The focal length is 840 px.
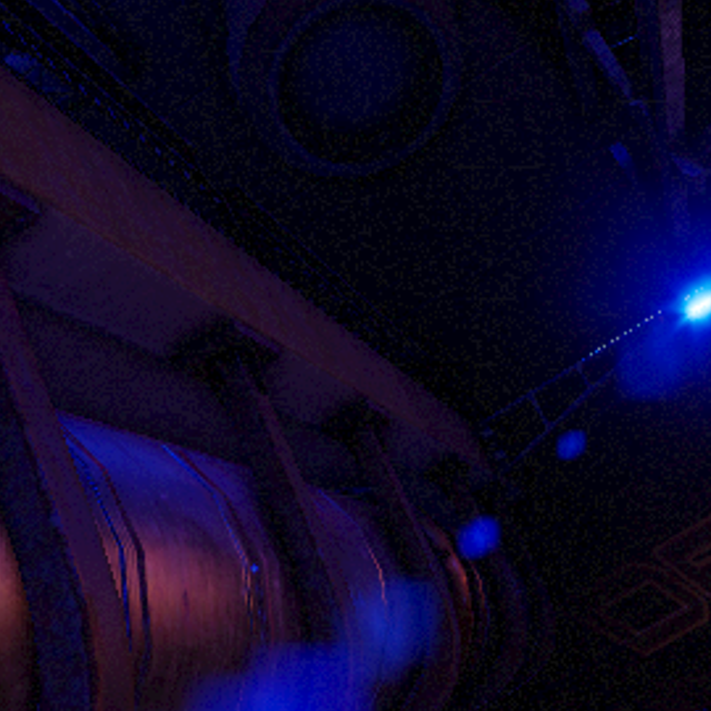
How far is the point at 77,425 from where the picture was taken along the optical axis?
3.16m

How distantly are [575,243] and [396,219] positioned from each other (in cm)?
252

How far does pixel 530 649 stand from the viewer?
8313mm

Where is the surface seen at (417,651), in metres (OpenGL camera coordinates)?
(0.38, -1.82, -4.97)

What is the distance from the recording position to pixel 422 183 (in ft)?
38.9

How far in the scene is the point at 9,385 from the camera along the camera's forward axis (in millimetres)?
2467

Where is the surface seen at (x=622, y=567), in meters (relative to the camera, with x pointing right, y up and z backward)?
(3.03, -2.40, -8.94)

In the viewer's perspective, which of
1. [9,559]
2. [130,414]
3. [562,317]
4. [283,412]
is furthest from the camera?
[562,317]

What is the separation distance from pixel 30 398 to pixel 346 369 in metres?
2.83

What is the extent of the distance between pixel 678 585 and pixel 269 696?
260 inches

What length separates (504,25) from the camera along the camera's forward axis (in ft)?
39.9

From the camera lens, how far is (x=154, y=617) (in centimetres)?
276

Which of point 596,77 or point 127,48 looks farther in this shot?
point 127,48

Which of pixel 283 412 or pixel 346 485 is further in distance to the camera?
pixel 346 485

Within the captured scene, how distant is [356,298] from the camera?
8112mm

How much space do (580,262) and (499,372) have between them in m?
1.72

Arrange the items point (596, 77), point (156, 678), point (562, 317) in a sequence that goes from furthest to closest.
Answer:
point (596, 77) → point (562, 317) → point (156, 678)

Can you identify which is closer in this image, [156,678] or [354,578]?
[156,678]

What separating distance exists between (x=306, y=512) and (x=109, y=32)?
12502 millimetres

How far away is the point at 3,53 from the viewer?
13852 millimetres

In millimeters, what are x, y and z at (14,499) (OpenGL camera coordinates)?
(-843, -390, -2359)

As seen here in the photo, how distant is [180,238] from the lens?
3.96m

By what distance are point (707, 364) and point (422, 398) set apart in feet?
13.9
